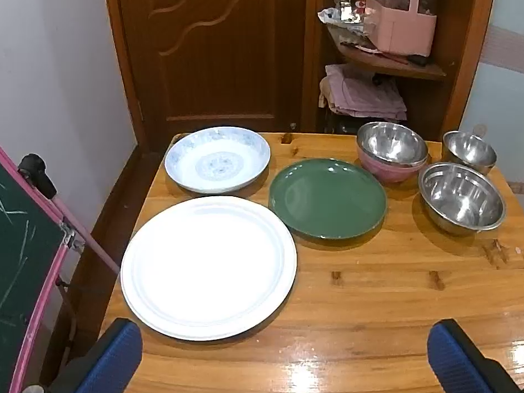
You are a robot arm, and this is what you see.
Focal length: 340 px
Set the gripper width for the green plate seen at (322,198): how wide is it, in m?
The green plate seen at (322,198) measures 0.179 m across.
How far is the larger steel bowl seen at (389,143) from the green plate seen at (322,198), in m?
The vector from the larger steel bowl seen at (389,143) to the green plate seen at (322,198) has a length of 0.167 m.
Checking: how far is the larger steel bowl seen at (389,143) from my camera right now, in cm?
In this image, the depth of the larger steel bowl seen at (389,143) is roughly 56.2 cm.
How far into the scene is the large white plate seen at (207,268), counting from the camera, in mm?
From the lens, the large white plate seen at (207,268) is about 436 mm away.
